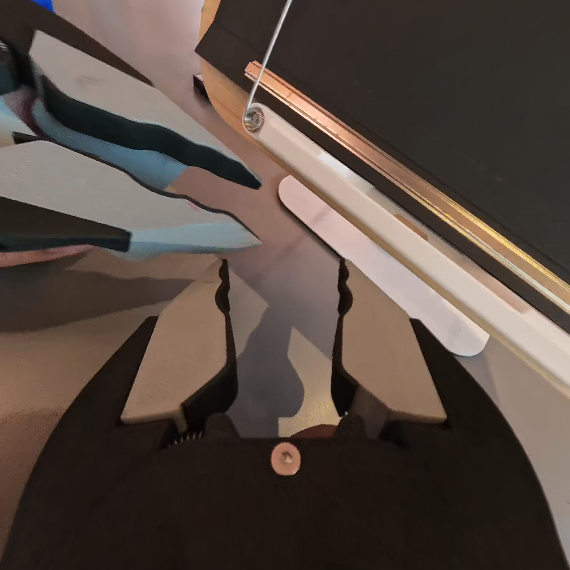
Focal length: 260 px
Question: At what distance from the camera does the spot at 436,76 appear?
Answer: From where the picture was taken, the spot at 436,76 is about 10.9 centimeters away.

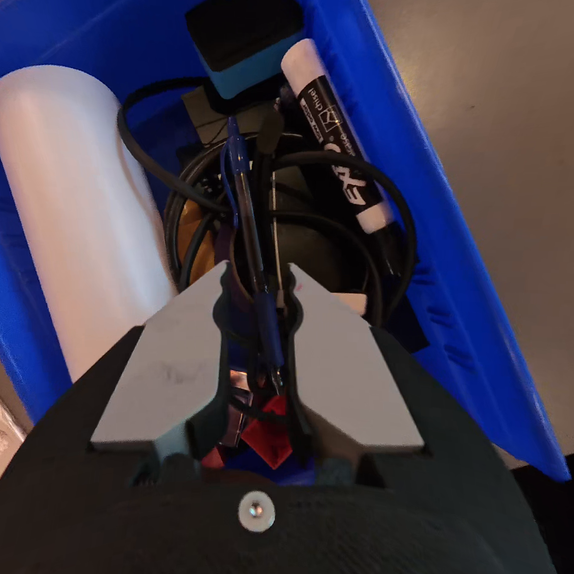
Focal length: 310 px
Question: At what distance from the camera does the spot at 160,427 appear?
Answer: From where the picture was taken, the spot at 160,427 is about 6.3 centimeters away.

